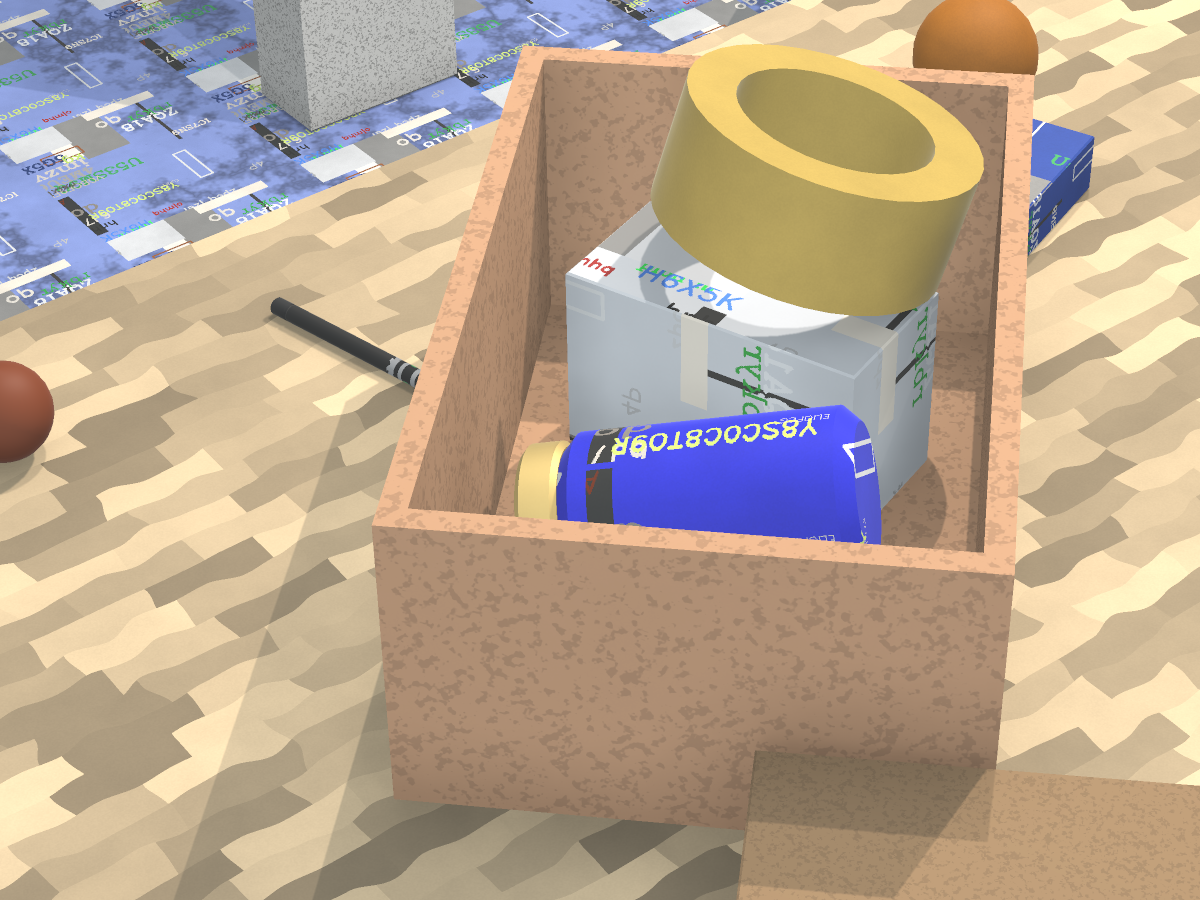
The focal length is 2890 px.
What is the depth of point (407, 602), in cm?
92.3
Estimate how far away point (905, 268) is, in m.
1.032
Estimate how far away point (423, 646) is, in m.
0.934
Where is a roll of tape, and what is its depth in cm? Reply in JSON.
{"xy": [805, 203], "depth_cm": 100.8}
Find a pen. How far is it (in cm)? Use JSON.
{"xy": [345, 341], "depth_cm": 117.8}
